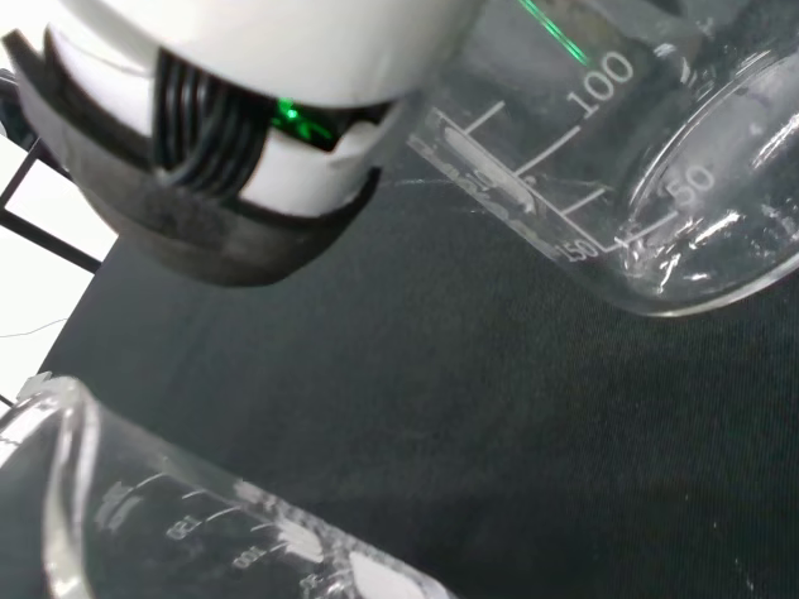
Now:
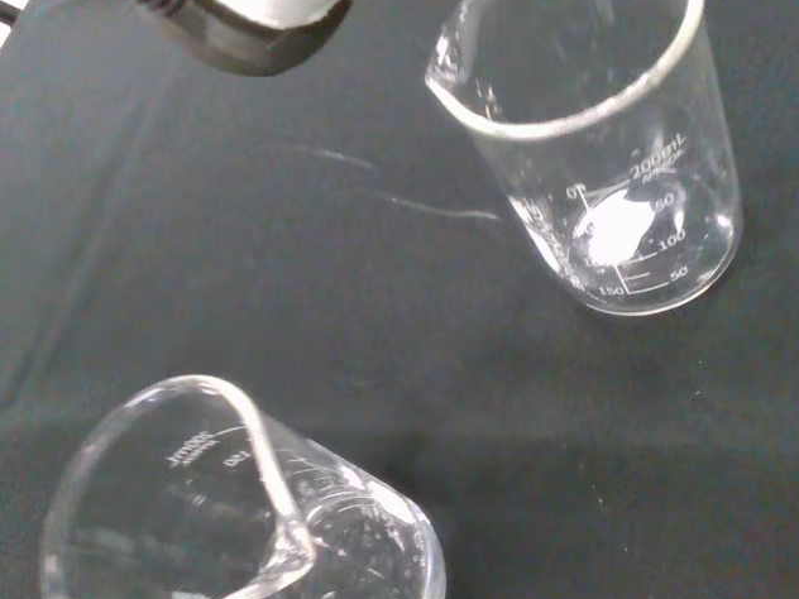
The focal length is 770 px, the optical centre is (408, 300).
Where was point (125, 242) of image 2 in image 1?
[218, 315]
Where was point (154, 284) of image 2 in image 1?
[234, 354]
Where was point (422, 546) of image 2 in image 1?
out of view
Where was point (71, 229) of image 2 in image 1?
[179, 313]
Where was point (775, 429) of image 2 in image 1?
out of view
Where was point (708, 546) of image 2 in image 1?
out of view
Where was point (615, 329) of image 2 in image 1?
[760, 315]
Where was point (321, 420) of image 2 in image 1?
[372, 489]
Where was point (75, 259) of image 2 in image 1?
[176, 341]
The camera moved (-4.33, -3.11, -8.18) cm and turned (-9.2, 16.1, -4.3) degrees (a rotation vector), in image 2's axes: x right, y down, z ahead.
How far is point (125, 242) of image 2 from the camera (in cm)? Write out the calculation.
Match in image 1: (218, 315)
Lens distortion: small
With the camera's turn undone = (218, 315) rotated by (9.2, -16.1, 4.3) degrees = (-36, 159)
Shift in x = -36 - 125 = -161 px
Pixels from centre = -36 - 408 = -444 px
Depth = (focal length * move right - pixels from centre * move ahead) / shift = (770 * (-4.33) - (-444) * (-8.18)) / (-161) = (-3334.1 - 3631.92) / (-161) = -6966.02 / (-161) = 43.3 cm
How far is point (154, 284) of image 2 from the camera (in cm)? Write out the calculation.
Match in image 1: (234, 354)
Lens distortion: small
With the camera's turn undone = (234, 354) rotated by (9.2, -16.1, 4.3) degrees = (-16, 205)
Shift in x = -16 - 154 = -170 px
Pixels from centre = -16 - 408 = -424 px
Depth = (focal length * move right - pixels from centre * move ahead) / shift = (770 * (-4.33) - (-424) * (-8.18)) / (-170) = (-3334.1 - 3468.32) / (-170) = -6802.42 / (-170) = 40.0 cm
